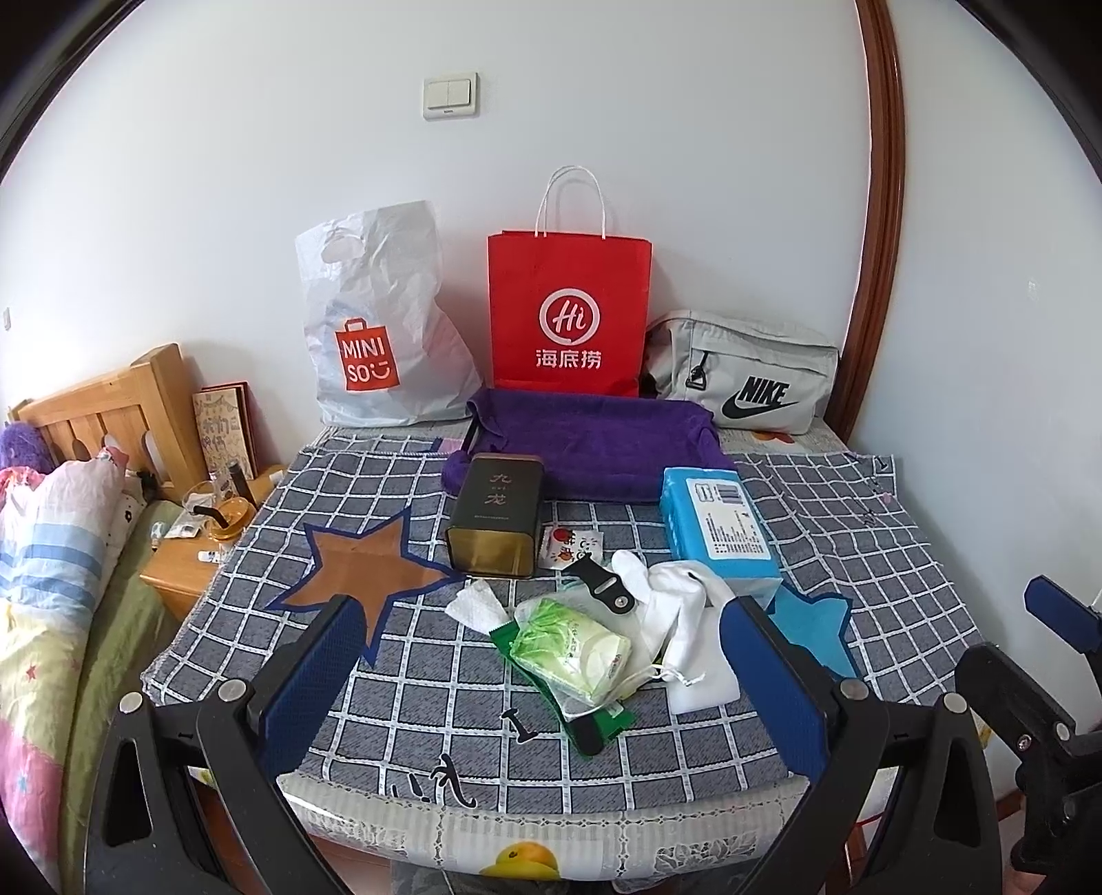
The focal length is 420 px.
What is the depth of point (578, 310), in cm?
56.6
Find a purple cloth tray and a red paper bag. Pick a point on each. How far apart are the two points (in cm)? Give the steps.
Purple cloth tray: at (603, 449), depth ≈ 57.2 cm
Red paper bag: at (568, 297), depth ≈ 55.5 cm
Gap in the image plane ≈ 21.9 cm
Depth gap = 57.2 - 55.5 = 1.7 cm
Straight-line distance = √(gap in the image plane² + depth gap²) = √(21.9² + 1.7²) = 22.0 cm
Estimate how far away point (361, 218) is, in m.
0.40
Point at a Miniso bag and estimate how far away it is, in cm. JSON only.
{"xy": [392, 361], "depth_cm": 52.0}
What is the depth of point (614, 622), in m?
0.31
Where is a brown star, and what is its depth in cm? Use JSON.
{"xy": [372, 566], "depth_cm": 39.4}
